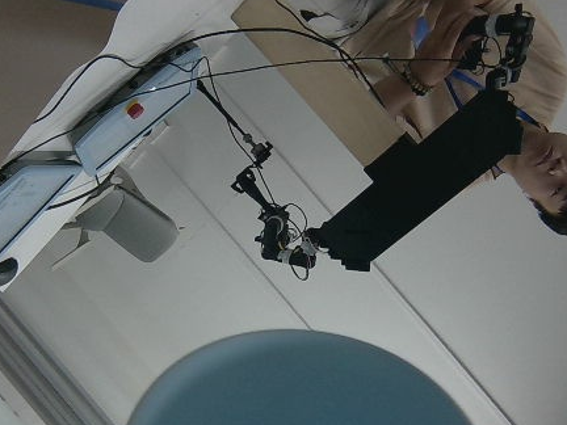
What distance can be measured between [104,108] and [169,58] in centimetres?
14.7

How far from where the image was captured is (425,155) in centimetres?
117.1

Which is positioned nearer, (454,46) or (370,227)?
(370,227)

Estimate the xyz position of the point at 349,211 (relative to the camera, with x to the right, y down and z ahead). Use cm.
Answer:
(13.1, -0.1, 123.0)

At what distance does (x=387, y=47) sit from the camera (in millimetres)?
1555

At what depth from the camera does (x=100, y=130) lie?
1.07 metres

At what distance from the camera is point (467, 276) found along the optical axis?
8.146 ft

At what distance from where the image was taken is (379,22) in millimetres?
1543

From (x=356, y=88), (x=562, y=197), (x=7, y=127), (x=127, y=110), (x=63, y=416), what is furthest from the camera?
(x=562, y=197)

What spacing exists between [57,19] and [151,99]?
1.994 ft

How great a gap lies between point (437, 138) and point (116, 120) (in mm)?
589

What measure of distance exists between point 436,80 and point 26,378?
107.1 cm

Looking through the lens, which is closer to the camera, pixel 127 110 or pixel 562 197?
pixel 127 110

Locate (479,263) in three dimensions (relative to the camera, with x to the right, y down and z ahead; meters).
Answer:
(0.774, 0.202, 2.462)

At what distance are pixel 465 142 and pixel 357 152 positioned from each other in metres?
0.20

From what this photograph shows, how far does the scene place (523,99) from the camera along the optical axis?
62.44 inches

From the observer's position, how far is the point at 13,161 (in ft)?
3.20

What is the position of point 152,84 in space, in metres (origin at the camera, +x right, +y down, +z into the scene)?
(-0.233, -0.227, 1.087)

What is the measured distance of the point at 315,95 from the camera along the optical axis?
3.946ft

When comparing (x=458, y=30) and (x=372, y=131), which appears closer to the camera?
(x=372, y=131)

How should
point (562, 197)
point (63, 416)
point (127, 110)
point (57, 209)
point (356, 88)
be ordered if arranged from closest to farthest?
point (63, 416) < point (127, 110) < point (356, 88) < point (57, 209) < point (562, 197)

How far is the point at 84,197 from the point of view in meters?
1.36

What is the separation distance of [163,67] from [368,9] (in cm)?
64.4
